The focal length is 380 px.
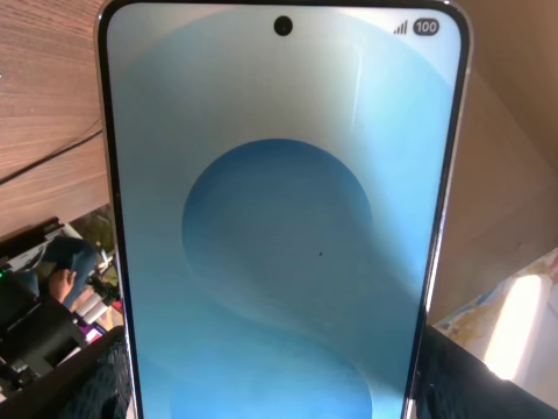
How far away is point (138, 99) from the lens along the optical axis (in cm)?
7.3

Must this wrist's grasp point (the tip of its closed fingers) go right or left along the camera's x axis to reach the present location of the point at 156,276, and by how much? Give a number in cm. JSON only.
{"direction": "left", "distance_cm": 2.5}

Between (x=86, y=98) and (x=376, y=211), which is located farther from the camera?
(x=86, y=98)

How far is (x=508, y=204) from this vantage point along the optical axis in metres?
0.88

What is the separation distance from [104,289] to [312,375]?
99.47 inches

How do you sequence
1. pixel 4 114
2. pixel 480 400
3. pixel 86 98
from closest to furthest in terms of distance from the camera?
pixel 480 400 → pixel 4 114 → pixel 86 98

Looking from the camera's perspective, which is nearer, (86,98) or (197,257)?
(197,257)

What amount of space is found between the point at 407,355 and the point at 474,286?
99.1cm

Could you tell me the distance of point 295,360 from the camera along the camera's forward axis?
0.297 ft

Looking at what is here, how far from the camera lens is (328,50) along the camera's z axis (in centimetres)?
6.9

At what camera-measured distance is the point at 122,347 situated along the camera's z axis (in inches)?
3.34

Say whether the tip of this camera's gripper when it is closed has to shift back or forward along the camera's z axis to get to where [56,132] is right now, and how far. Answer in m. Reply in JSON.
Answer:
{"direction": "forward", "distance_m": 0.258}

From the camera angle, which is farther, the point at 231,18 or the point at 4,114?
the point at 4,114

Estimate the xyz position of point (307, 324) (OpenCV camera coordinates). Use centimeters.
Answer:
(0.7, 2.7, 8.7)

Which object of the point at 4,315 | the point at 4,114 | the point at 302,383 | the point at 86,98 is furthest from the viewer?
the point at 4,315

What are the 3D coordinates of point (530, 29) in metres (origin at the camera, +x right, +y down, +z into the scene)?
(0.387, -0.276, 0.580)

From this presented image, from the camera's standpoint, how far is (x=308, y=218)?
0.260 feet

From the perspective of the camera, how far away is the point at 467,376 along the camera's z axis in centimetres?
6.8

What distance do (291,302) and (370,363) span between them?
2.5cm

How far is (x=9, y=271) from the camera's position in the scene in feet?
1.62

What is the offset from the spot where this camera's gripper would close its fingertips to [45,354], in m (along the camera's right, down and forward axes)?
(-0.289, 0.147, 0.367)

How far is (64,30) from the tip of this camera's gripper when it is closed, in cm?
25.3

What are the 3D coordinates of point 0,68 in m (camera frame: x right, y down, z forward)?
(-0.171, -0.087, 0.227)

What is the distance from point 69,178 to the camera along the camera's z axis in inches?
19.41

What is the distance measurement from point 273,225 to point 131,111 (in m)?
0.04

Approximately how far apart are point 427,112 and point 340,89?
0.02 metres

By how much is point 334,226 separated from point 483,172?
0.91 meters
